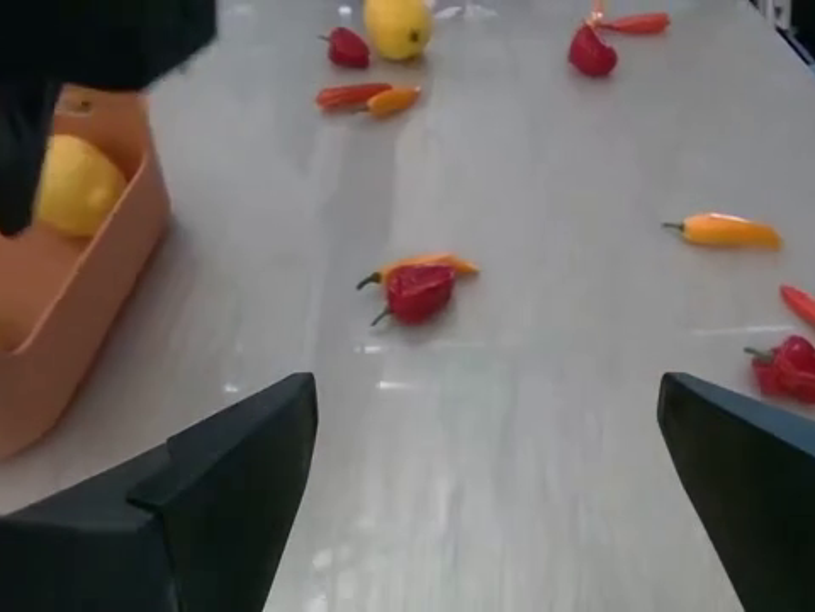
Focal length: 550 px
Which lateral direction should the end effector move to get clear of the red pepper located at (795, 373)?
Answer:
Left.
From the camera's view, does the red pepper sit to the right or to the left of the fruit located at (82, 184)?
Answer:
Right.
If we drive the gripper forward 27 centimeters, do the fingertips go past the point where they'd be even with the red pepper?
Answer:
Yes.
